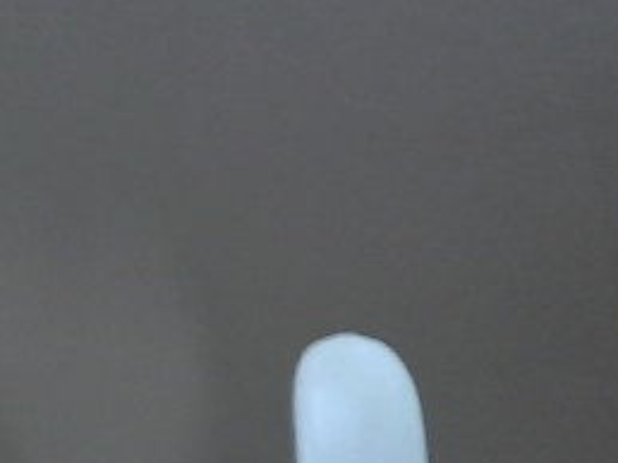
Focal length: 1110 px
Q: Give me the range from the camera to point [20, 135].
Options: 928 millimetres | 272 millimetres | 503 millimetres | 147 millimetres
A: 272 millimetres
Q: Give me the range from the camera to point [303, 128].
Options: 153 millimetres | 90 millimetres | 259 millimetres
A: 259 millimetres
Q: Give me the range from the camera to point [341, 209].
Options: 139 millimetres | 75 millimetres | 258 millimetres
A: 258 millimetres
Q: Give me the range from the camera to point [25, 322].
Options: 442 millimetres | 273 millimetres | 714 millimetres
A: 273 millimetres
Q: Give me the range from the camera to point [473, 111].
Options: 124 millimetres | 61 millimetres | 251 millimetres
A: 251 millimetres
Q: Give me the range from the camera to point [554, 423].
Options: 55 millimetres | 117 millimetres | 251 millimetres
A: 251 millimetres
